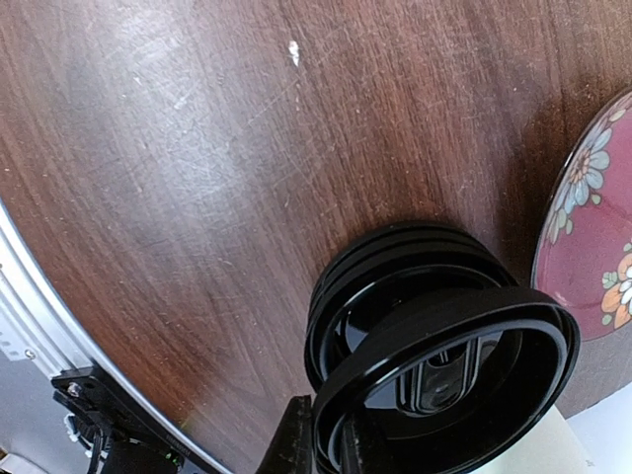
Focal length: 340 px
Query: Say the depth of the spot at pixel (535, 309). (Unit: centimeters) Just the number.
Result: 7.5
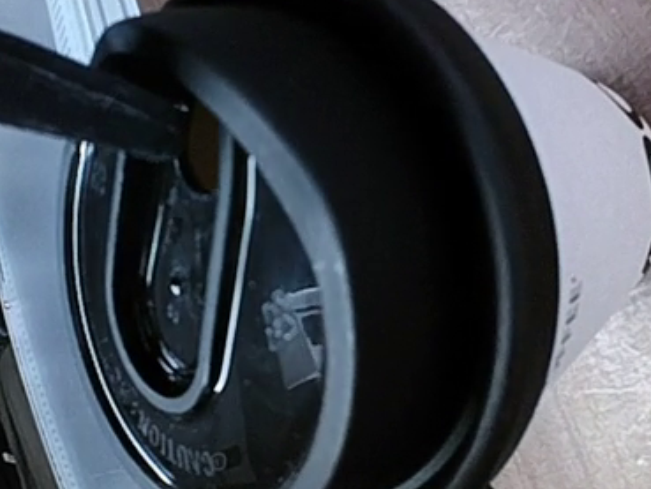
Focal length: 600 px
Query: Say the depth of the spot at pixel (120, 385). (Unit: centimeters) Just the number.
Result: 8.6
